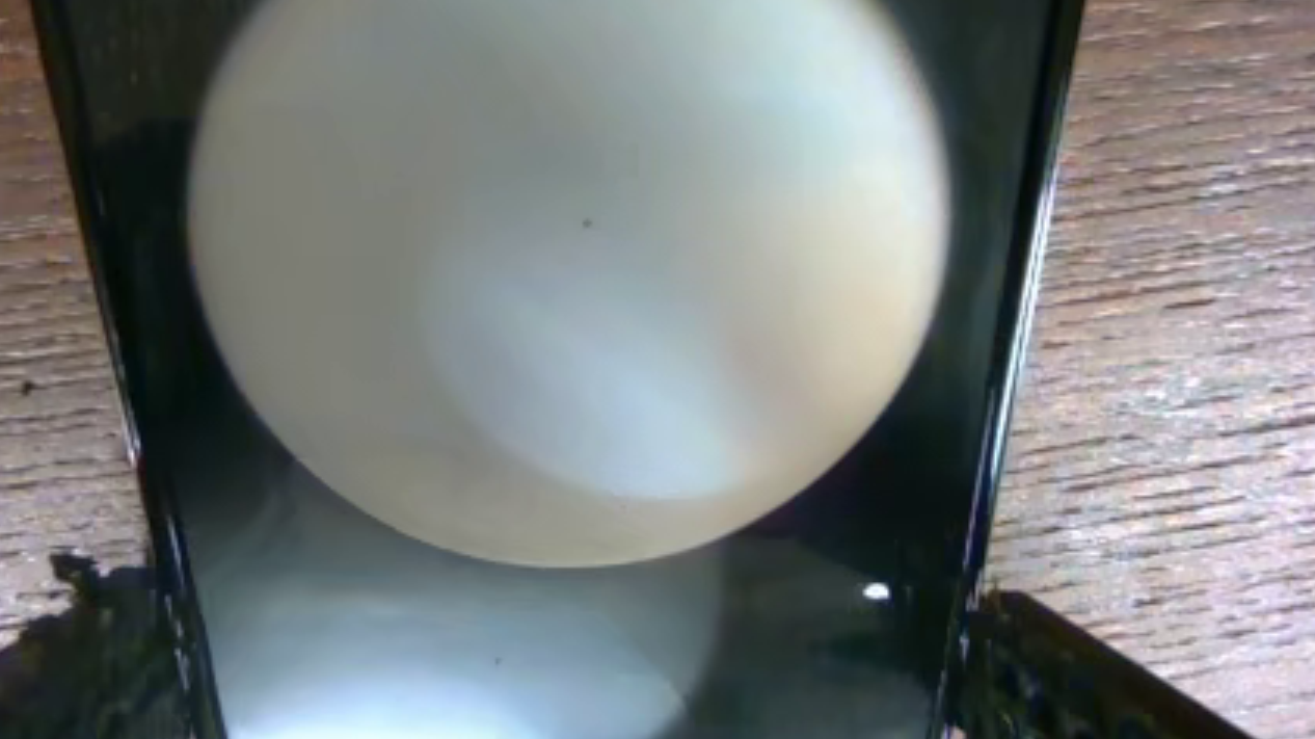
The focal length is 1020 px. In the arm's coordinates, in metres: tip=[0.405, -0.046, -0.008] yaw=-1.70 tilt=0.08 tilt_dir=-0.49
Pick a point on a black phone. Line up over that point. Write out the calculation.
Black phone: at (702, 687)
Where the gripper would land: (587, 636)
Offset right in the image ≈ 0.012 m
Offset up in the image ≈ -0.007 m
Image right, in the arm's axes = (cos(yaw), sin(yaw)) = (cos(-1.70), sin(-1.70)) = (-0.129, -0.992)
Image up, in the arm's axes = (-sin(yaw), cos(yaw)) = (0.992, -0.129)
Move = offset right × image right + offset up × image up = 0.012 × (-0.129, -0.992) + (-0.007) × (0.992, -0.129) = (-0.008, -0.011) m
Target = tip + move = (0.405, -0.046) + (-0.008, -0.011) = (0.397, -0.057) m
Distance to move = √((-0.008)² + (-0.011)²) = 0.014 m
Lined up to begin with (within 0.02 m)? 0.014 < 0.02, so yes
